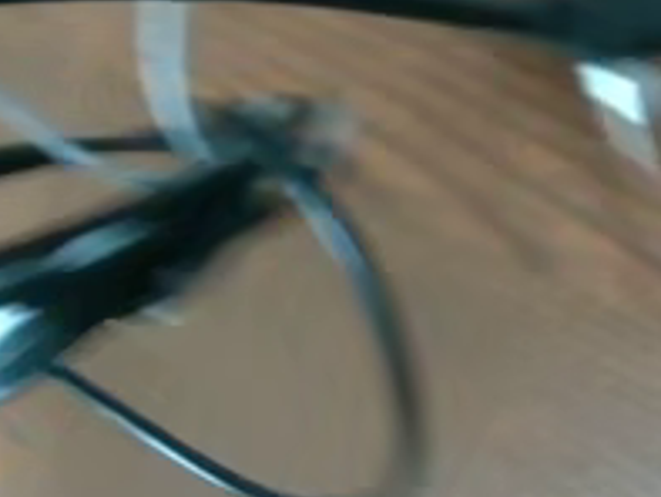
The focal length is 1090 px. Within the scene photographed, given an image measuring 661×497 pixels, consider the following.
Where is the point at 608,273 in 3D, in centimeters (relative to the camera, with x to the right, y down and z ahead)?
(8.5, 0.8, 32.3)

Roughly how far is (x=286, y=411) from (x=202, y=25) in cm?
19.4

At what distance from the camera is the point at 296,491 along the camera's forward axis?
0.409m

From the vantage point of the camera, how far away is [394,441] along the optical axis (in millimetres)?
377

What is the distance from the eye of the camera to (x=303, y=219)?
17.05 inches

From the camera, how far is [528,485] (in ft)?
1.090

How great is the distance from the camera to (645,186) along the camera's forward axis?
0.319m

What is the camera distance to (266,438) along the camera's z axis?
428mm

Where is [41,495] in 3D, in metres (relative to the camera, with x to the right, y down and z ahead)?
(-0.134, 0.117, 0.542)

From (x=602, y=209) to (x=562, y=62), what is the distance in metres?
0.055

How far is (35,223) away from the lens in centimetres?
59.9

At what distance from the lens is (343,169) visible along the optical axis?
16.64 inches

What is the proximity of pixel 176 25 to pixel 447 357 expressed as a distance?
24.3 cm

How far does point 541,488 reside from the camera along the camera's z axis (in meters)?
0.328

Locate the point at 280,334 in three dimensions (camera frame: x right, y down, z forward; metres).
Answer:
(-0.018, 0.033, 0.434)
